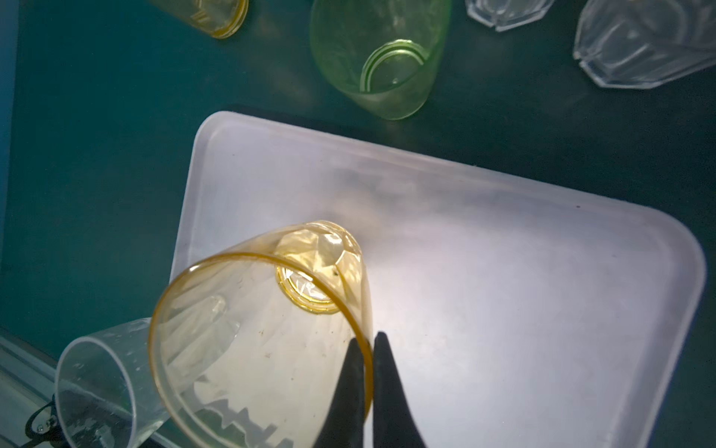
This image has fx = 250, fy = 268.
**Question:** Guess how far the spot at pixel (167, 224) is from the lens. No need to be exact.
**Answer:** Roughly 272mm from the viewpoint.

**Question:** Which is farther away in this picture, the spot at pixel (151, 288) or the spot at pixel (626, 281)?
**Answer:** The spot at pixel (151, 288) is farther.

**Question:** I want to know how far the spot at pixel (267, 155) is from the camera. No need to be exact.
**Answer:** It's 231mm away.

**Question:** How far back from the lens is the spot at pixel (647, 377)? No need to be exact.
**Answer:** I'd say 157mm.

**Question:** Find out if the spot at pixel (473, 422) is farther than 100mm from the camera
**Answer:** Yes

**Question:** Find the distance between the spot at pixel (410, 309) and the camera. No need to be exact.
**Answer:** Depth: 198mm.

